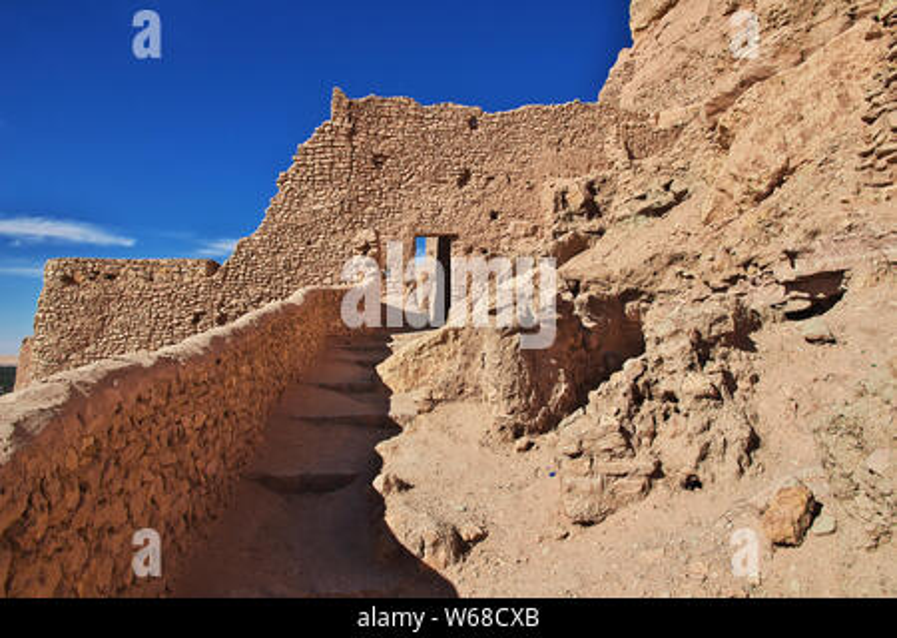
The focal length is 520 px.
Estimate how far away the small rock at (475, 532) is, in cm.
414.5
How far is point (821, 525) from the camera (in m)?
3.129
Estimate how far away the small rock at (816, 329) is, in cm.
444.9
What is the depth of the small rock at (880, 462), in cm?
300.8
